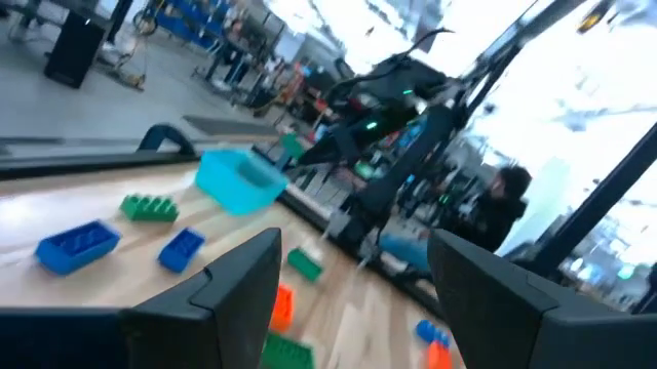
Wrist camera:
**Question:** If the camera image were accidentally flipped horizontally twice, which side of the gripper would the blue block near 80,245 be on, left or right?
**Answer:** Left.

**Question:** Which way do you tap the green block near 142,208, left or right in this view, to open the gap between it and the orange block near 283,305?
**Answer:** Left.

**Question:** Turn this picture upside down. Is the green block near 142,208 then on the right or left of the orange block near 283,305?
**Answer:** Right.

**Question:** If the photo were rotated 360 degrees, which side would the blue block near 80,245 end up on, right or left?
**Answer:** Left.

